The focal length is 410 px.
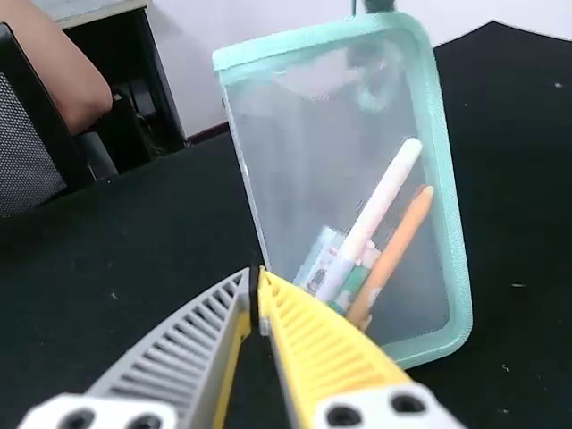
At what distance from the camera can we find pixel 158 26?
174.4 centimetres

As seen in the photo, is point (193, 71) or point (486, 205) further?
point (193, 71)

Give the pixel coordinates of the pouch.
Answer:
[313,161]

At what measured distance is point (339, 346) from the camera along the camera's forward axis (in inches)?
3.70

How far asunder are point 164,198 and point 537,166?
0.377m

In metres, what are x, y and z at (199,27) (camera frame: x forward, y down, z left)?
(1.793, -0.800, 0.336)

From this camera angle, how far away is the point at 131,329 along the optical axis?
315 millimetres

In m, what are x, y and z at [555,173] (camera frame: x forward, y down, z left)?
(0.386, -0.034, -0.264)

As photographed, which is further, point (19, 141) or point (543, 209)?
point (19, 141)

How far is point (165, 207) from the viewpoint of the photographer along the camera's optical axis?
0.423 metres

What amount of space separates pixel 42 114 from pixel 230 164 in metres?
0.355

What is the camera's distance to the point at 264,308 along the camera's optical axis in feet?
0.372

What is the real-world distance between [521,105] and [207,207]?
0.382 m

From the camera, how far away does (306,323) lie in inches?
4.09

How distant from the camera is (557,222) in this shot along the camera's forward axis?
1.126ft

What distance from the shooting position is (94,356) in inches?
11.89

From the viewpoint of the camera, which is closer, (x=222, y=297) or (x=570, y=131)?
(x=222, y=297)

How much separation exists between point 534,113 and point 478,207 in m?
0.183
